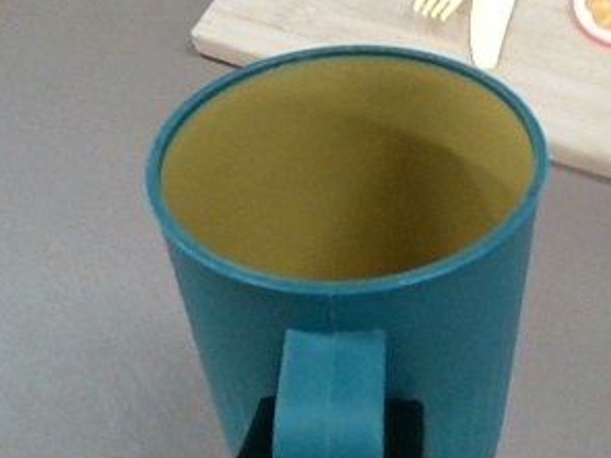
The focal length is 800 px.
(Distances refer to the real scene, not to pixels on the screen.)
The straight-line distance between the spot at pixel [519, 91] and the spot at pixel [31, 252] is 255 millimetres.
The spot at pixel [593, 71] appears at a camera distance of 394 millimetres.
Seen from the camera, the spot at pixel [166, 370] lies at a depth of 368 millimetres.
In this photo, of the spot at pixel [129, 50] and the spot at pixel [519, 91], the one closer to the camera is the spot at pixel [519, 91].
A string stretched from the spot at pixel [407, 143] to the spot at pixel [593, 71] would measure 246 millimetres.
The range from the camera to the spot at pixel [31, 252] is 409 millimetres.
